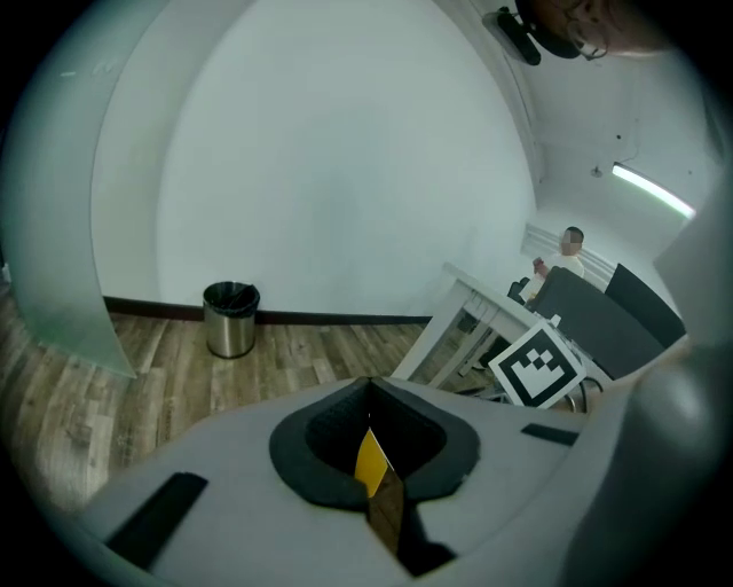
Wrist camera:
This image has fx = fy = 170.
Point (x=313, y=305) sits 109.2 centimetres from the camera.
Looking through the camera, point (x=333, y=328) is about 123.5 centimetres away.
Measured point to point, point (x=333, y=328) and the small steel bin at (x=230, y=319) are 73.3 centimetres apart.
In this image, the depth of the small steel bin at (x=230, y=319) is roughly 58.8 centimetres.
